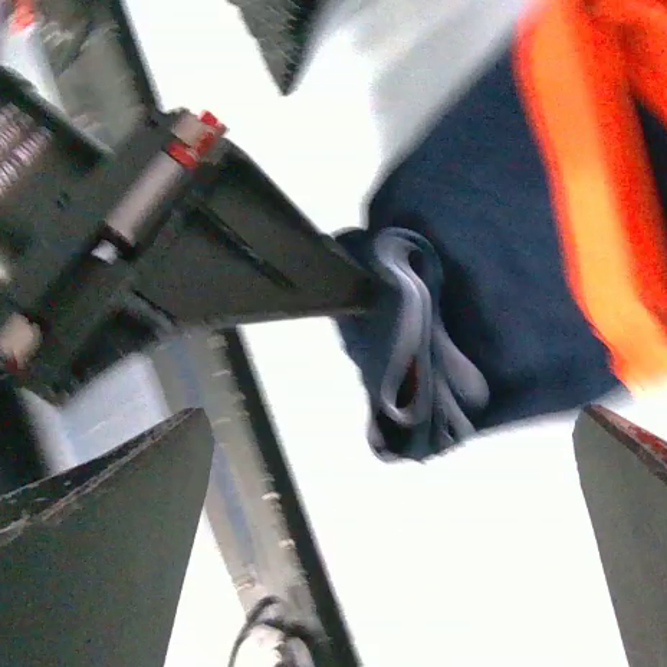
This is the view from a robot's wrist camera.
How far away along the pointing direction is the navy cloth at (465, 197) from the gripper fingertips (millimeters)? 87
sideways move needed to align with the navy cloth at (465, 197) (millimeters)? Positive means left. -23
